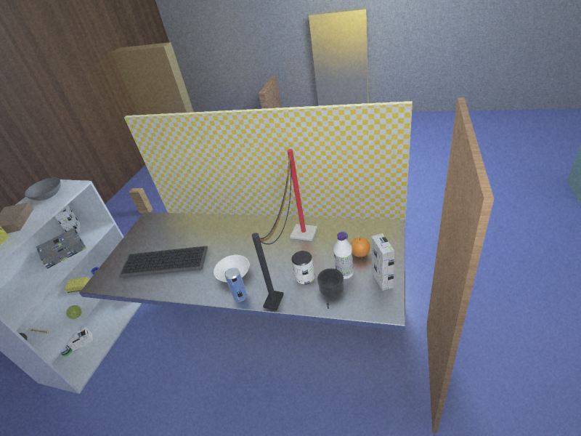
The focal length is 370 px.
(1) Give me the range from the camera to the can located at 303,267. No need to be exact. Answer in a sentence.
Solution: Along the camera's viewing axis, the can located at 303,267 is 1.3 m out.
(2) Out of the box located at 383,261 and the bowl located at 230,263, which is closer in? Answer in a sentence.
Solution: Of the bowl located at 230,263 and the box located at 383,261, the one nearer the lens is the box.
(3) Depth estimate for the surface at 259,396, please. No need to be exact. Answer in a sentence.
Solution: The distance from the camera to the surface at 259,396 comes out to 1.9 m.
